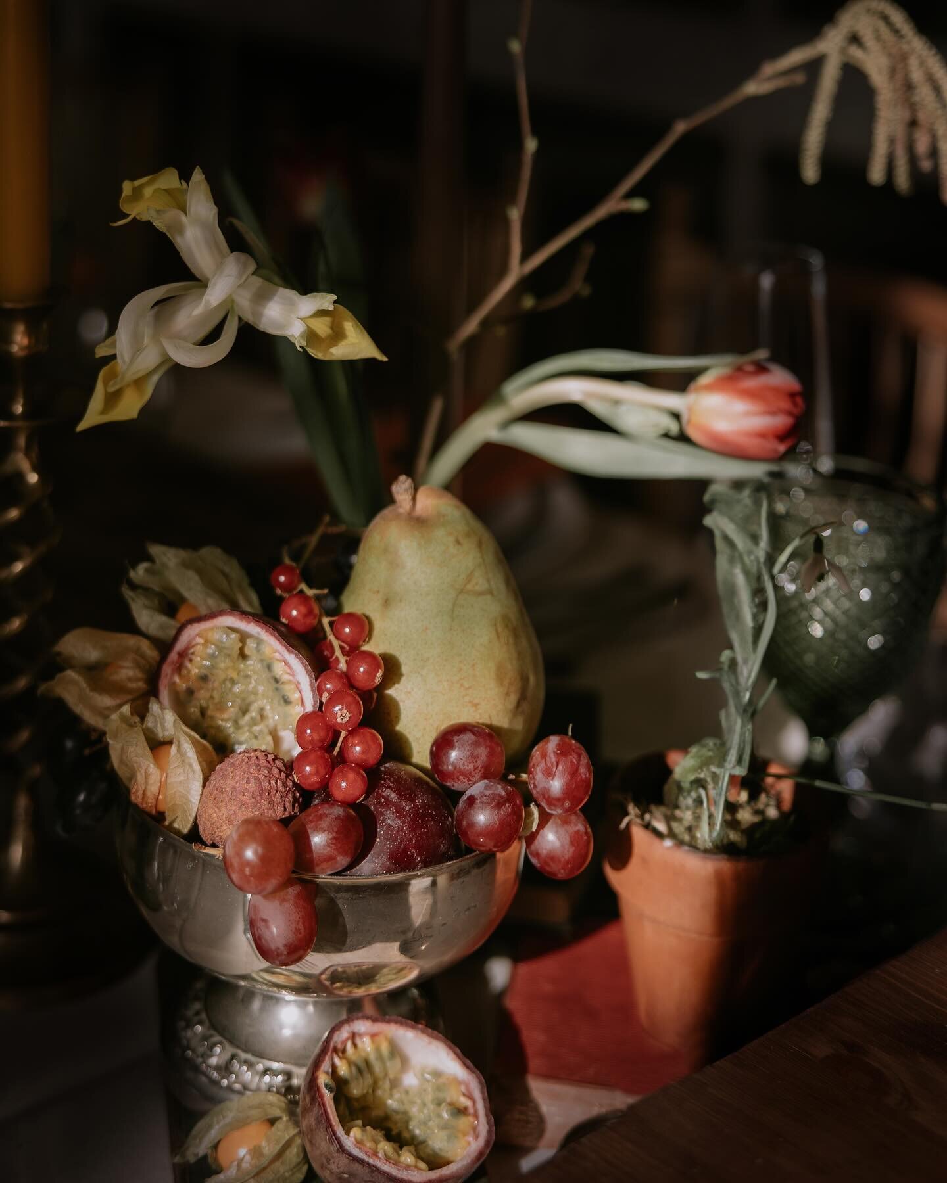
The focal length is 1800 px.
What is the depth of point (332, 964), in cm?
55.4
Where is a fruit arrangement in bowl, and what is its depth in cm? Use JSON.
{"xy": [316, 752], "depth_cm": 55.8}
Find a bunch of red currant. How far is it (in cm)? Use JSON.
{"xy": [334, 693], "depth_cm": 57.0}
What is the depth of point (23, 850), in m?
0.669
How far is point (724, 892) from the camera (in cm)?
59.1
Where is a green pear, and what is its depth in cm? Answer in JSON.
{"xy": [444, 626], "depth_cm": 60.2}
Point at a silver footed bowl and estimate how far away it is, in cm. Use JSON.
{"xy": [347, 915], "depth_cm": 54.2}
